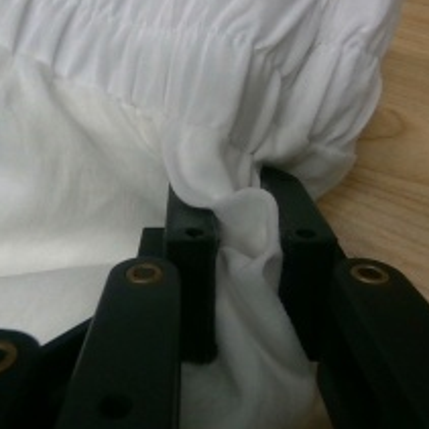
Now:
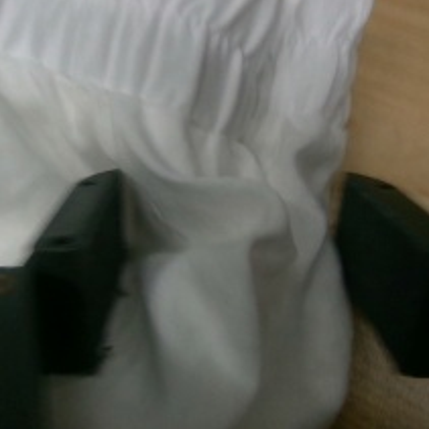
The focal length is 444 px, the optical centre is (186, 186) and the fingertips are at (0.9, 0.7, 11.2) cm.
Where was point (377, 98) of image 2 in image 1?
out of view
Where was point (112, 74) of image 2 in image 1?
[168, 100]
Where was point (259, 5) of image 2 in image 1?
[302, 23]
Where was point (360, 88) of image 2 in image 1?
[420, 94]
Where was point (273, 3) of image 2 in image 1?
[314, 19]
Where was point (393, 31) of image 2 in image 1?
out of view
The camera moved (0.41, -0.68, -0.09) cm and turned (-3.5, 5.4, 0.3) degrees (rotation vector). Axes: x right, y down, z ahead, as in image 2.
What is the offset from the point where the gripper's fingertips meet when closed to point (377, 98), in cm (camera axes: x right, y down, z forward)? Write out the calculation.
Same point in image 1: out of view, so can't triangulate
Depth by eye ≈ 13.2 cm
Right of the camera = (x − centre x) × depth ÷ focal length = (377 − 186) × 13.2 ÷ 444 = 5.7 cm
Down from the camera = (y − centre y) × depth ÷ focal length = (98 − 186) × 13.2 ÷ 444 = -2.6 cm
Offset = (right, down, depth) − fingertips = (5.7, -2.6, 13.2) − (0.9, 0.7, 11.2) = (4.8, -3.3, 2.0) cm
Between the fingers? no
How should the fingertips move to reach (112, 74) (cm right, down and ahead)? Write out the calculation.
Same point in image 1: (168, 100)
Lens distortion: small
Without the rotation = (168, 100) rotated by (3.5, -5.4, -0.3) degrees = (125, 71)
Disparity in x = 125 − 112 = 13 px
Pixels from centre = 125 − 186 = -61 px
Depth = (focal length × move right − pixels from centre × move ahead) ÷ disparity = (444 × 0.41 − (-61) × (-0.09)) ÷ 13 = (182.04 − 5.49) ÷ 13 = 176.55 ÷ 13 = 13.6 cm
Right of the camera = (x − centre x) × depth ÷ focal length = (112 − 186) × 13.6 ÷ 444 = -2.3 cm
Down from the camera = (y − centre y) × depth ÷ focal length = (74 − 186) × 13.6 ÷ 444 = -3.4 cm
Offset = (right, down, depth) − fingertips = (-2.3, -3.4, 13.6) − (0.9, 0.7, 11.2) = (-3.2, -4.1, 2.4) cm
Between the fingers? no
